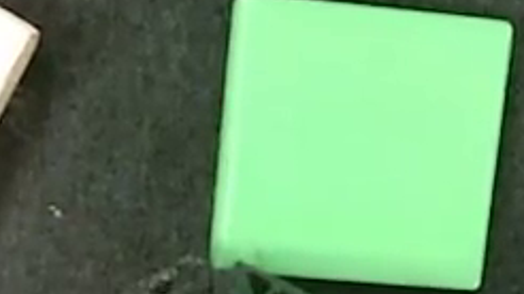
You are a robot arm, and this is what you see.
> Teleop here, how wide is the green square seen at column 369, row 139 so I can set the jaws in meters? Answer in JSON.
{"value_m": 0.037}
> What's the depth of the green square seen at column 369, row 139 in this frame in meters? Answer in JSON.
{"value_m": 0.126}
